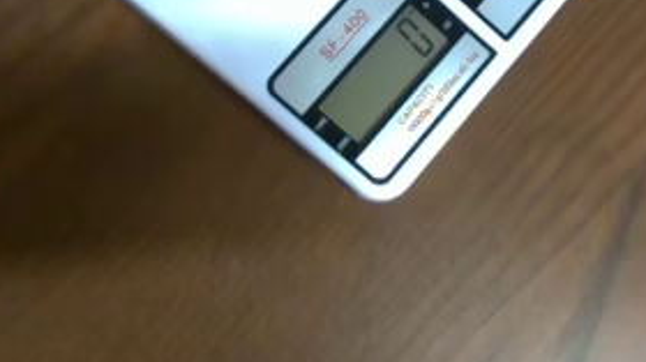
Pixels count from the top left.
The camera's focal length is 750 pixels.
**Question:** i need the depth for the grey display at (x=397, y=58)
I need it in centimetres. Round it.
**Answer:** 27 centimetres.

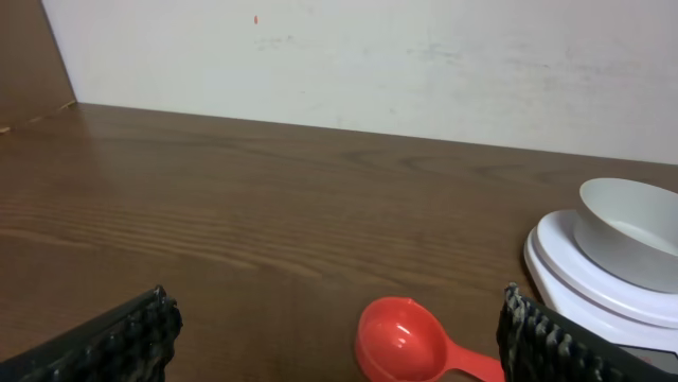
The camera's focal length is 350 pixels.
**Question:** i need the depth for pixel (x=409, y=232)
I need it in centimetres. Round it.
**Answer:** 38 centimetres.

